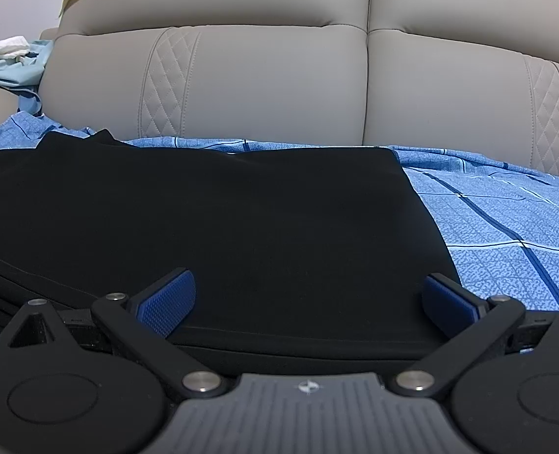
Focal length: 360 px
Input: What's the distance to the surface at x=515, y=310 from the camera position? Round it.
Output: Somewhere near 3 inches.
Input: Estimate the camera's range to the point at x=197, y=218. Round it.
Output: Roughly 8 inches from the viewpoint.
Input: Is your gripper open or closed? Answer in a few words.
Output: It is open.
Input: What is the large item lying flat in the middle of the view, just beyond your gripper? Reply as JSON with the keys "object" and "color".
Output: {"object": "piece of fabric or clothing", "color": "black"}
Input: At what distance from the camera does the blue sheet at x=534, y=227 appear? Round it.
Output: About 9 inches from the camera.
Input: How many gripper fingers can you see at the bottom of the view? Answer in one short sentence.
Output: There are two gripper fingers.
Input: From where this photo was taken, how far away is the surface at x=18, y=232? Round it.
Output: Close to 7 inches.
